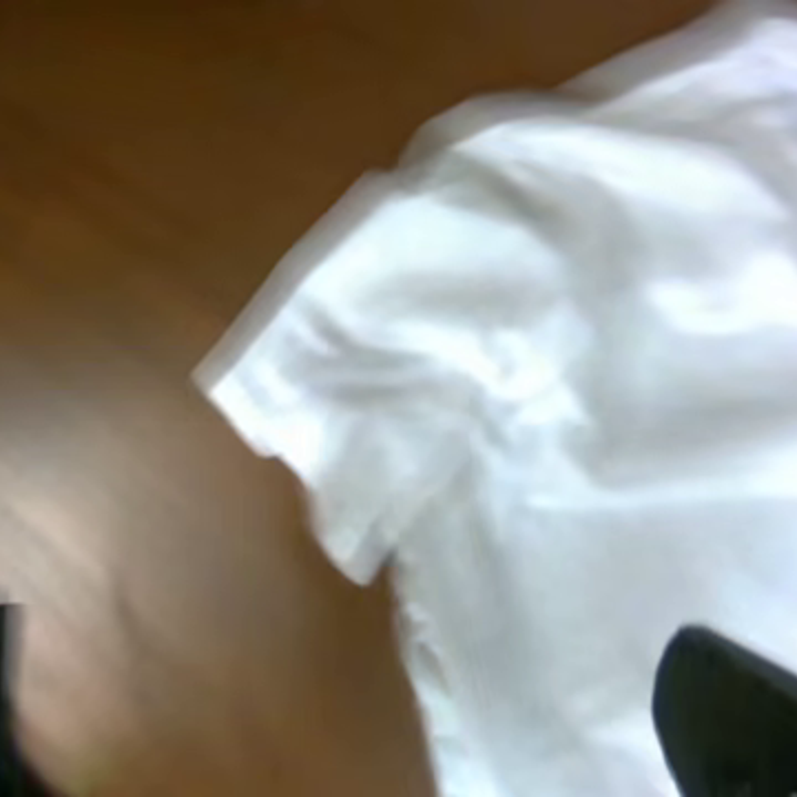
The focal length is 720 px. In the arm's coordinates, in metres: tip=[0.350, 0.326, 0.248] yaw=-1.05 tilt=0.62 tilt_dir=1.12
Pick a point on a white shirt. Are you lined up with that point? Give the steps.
White shirt: pixel (625, 366)
Spot straight below the gripper: (530, 511)
Offset right in the picture ≈ 0.041 m
Offset up in the picture ≈ 0.066 m
Picture right, in the arm's axes = (cos(yaw), sin(yaw)) = (cos(-1.05), sin(-1.05)) = (0.498, -0.867)
Picture up, in the arm's axes = (-sin(yaw), cos(yaw)) = (0.867, 0.498)
Move = offset right × picture right + offset up × picture up = 0.041 × (0.498, -0.867) + 0.066 × (0.867, 0.498) = (0.078, -0.003) m
New position = tip + move = (0.350, 0.326) + (0.078, -0.003) = (0.428, 0.323) m
Distance to move = √(0.078² + (-0.003)²) = 0.078 m
Lined up (within 0.02 m)? 0.078 ≥ 0.02, so no
